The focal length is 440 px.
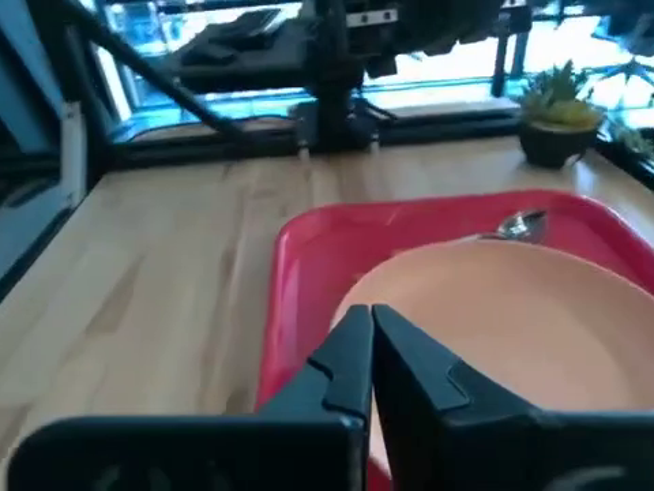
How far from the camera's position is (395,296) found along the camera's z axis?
38.2 centimetres

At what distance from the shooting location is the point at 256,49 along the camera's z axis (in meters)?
1.030

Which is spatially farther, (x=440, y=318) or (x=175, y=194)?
(x=175, y=194)

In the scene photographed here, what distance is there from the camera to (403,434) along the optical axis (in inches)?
2.92

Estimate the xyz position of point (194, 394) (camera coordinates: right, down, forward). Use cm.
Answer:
(-9.9, 11.2, 33.0)

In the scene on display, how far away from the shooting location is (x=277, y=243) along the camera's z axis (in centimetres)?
45.2

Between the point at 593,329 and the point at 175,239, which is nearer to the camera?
the point at 593,329

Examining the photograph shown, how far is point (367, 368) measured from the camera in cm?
7.1

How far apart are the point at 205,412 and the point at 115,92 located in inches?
21.12

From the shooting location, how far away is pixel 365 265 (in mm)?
445

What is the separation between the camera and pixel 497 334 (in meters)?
0.354

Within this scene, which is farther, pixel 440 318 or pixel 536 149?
pixel 536 149

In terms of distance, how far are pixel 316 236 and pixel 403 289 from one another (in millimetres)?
139

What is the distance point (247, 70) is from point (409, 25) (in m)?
0.642

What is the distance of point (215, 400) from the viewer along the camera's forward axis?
1.068 feet

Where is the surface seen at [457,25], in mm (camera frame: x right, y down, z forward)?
(100, -170, 339)

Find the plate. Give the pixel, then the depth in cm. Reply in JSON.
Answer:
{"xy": [529, 321], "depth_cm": 36.1}

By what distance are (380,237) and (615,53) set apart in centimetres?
346.2
